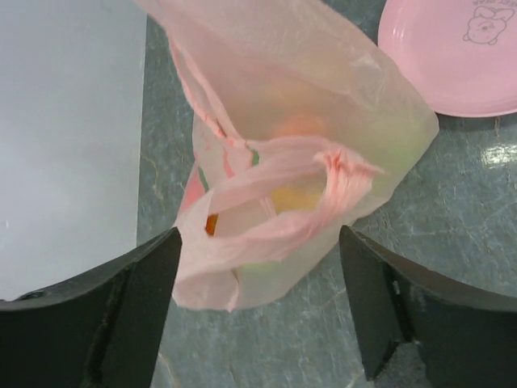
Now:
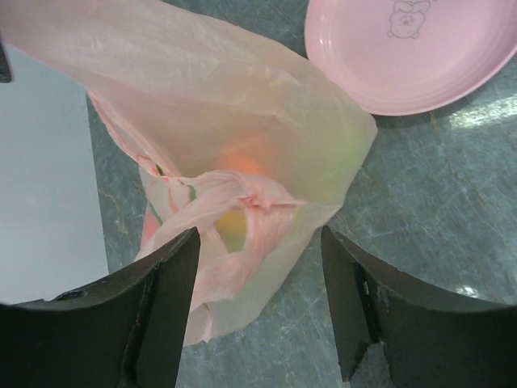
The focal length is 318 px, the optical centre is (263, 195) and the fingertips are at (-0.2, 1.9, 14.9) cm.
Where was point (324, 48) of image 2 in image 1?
[396, 42]
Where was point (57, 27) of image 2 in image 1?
out of view
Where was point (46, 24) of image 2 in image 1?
out of view
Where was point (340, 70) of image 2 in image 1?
[409, 66]
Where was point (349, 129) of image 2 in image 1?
[414, 122]
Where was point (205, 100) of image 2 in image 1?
[289, 67]
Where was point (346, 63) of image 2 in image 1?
[416, 60]
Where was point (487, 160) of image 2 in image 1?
out of view
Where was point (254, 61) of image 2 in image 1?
[340, 38]
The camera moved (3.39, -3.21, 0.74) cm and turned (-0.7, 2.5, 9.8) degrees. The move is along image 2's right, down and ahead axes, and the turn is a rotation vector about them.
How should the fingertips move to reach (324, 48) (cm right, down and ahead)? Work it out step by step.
Same point in image 1: (396, 42)
Lens distortion: small
With the camera's turn undone = (396, 42) rotated by (0.7, -2.5, -9.8) degrees = (353, 20)
Parallax in x = 353 - 324 = 29 px
Pixels from centre = 353 - 263 = 90 px
Depth = (focal length * move right - pixels from centre * move ahead) / parallax = (318 * 3.39 - 90 * 0.74) / 29 = (1078.02 - 66.6) / 29 = 1011.42 / 29 = 34.9 cm
Right of the camera: about 6.8 cm
Down from the camera: about -16.2 cm
Offset = (right, down, depth) - fingertips = (6.8, -16.2, 34.9) - (-0.2, 1.9, 14.9) = (7.0, -18.1, 20.0) cm
Between the fingers? no
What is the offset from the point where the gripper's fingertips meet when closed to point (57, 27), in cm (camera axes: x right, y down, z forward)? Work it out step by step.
Same point in image 1: out of view, so can't triangulate
Depth by eye: about 17.9 cm
Right of the camera: about -11.7 cm
Down from the camera: about -9.6 cm
Offset = (right, down, depth) - fingertips = (-11.7, -9.6, 17.9) - (-0.2, 1.9, 14.9) = (-11.5, -11.5, 3.0) cm
Between the fingers? no
